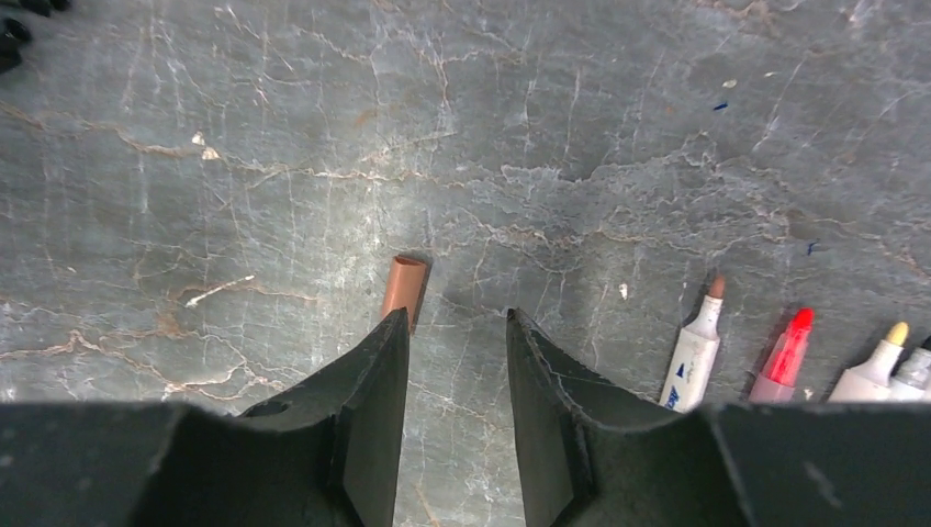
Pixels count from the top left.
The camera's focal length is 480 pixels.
> Need the left-right offset of the marker at (696, 346) wrt the fingertips. Give it in metres. Round it. Tell me briefly.
Probably 0.08 m right.
